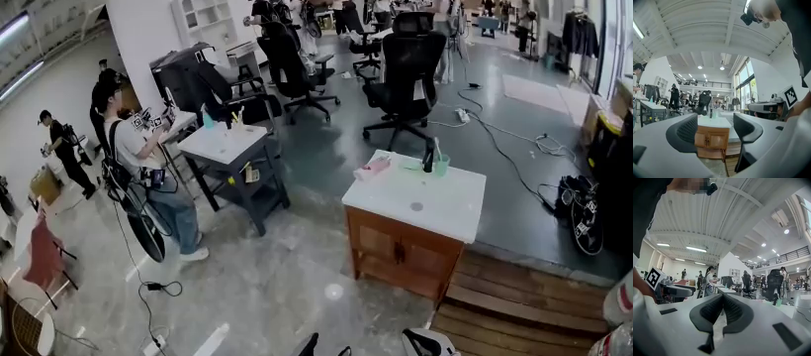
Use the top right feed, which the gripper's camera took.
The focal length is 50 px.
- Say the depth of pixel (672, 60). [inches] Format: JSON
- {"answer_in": 180.2}
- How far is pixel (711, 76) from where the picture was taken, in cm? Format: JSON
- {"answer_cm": 772.4}
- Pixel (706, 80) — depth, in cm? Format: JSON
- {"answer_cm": 782.3}
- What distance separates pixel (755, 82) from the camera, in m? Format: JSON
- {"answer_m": 2.947}
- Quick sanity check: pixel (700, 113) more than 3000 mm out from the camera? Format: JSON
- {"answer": false}
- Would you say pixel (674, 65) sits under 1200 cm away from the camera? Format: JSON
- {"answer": true}
